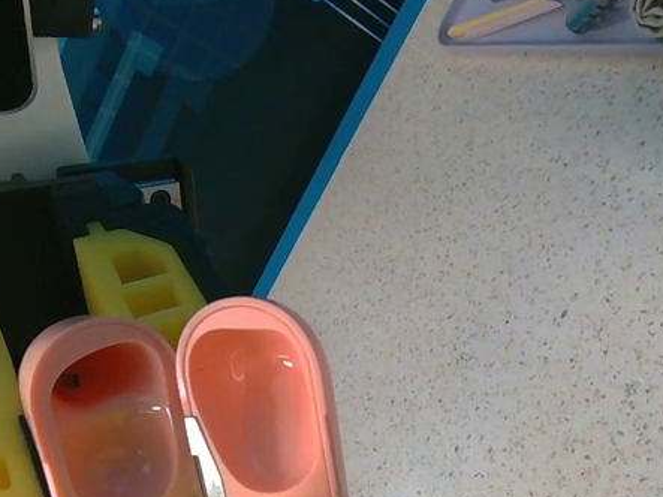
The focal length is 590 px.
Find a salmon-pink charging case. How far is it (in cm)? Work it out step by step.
Position in the image: (107, 400)
Edges: (49, 486), (332, 403)
Apparent size = sqrt((332 - 49)^2 + (486 - 403)^2) = 295 px
Actual size: about 4.3 cm
Distance from the camera = focal length * actual size / apparent size = 590 * 4.3 / 295 = 8.6 cm
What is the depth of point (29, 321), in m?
0.140
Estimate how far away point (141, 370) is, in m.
0.091
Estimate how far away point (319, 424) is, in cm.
8.2
